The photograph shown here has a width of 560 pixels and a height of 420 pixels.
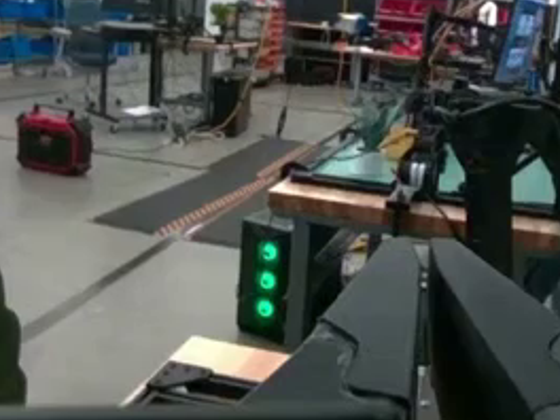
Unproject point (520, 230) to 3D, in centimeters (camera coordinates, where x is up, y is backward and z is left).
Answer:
(-4.9, -158.2, -57.2)

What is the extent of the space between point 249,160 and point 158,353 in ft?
8.797

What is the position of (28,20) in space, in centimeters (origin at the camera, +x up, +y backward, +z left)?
(154.7, -576.3, 201.1)

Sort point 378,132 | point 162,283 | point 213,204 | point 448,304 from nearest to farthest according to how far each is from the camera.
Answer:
1. point 448,304
2. point 378,132
3. point 162,283
4. point 213,204

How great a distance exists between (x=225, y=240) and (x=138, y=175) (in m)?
1.257

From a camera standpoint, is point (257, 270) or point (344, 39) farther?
point (344, 39)

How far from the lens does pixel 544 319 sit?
7.5 centimetres

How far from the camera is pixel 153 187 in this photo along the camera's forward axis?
4426 mm

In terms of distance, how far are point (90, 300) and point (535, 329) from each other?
9.952 feet

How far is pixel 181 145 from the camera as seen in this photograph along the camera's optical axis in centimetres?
540.8

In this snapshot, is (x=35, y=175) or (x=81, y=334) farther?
(x=35, y=175)

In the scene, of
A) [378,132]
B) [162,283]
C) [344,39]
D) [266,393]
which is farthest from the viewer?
[344,39]

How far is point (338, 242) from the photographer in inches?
97.53

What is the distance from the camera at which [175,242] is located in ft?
11.750

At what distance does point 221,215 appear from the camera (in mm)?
4010

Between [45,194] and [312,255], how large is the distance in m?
2.485

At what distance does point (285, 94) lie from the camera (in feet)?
20.007

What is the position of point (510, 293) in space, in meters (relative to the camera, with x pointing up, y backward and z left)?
(-0.010, -0.082, -0.028)

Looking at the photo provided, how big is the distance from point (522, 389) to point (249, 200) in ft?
13.820

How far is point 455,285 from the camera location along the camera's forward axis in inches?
3.35

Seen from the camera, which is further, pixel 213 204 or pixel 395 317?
pixel 213 204

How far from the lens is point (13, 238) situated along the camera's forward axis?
3.586 m

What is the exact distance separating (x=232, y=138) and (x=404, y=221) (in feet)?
13.274
